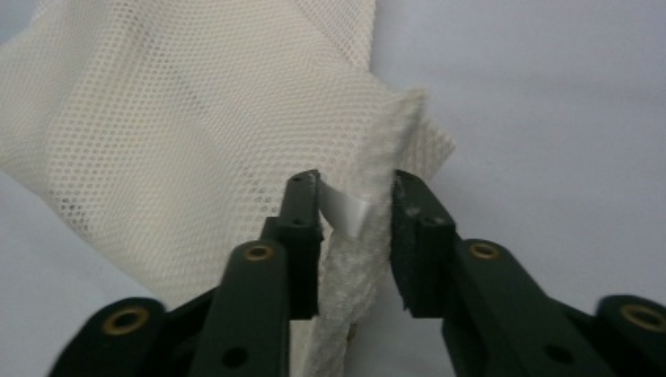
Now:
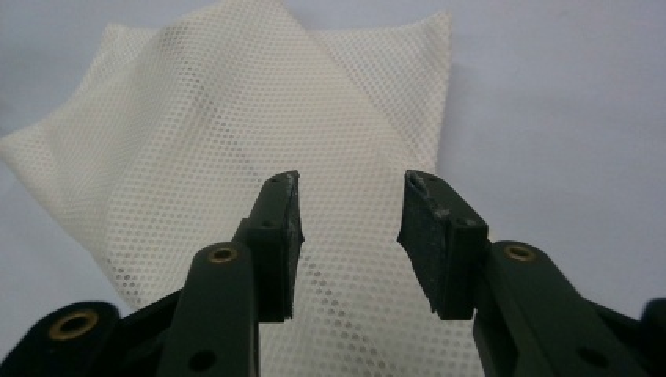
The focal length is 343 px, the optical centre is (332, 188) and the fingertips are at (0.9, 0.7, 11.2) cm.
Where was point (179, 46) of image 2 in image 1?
out of view
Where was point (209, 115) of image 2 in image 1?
[146, 46]
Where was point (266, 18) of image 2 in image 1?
out of view
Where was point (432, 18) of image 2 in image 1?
out of view
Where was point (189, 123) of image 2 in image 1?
[125, 54]
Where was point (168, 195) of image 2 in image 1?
[109, 126]
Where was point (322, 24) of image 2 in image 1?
out of view
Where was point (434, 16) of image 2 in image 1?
out of view
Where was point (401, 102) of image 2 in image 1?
[331, 8]
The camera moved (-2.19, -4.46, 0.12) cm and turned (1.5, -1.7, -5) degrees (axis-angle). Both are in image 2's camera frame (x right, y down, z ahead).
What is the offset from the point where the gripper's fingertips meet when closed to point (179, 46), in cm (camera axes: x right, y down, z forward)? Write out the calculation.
Match in image 1: out of view, so can't triangulate
Depth: about 24.4 cm
Right of the camera: about -11.0 cm
Down from the camera: about -10.2 cm
From the fingertips = (right, down, depth) - fingertips = (-11.0, -10.2, 24.4) - (0.9, 0.7, 11.2) = (-11.9, -10.9, 13.2) cm
Between the fingers? no
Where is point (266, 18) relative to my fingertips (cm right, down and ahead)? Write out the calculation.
Match in image 1: out of view, so can't triangulate
Depth: about 24.8 cm
Right of the camera = (x - centre x) * depth / focal length = (266 - 332) * 24.8 / 343 = -4.8 cm
Down from the camera = (y - centre y) * depth / focal length = (18 - 188) * 24.8 / 343 = -12.3 cm
From the fingertips = (right, down, depth) - fingertips = (-4.8, -12.3, 24.8) - (0.9, 0.7, 11.2) = (-5.7, -13.0, 13.6) cm
Between the fingers? no
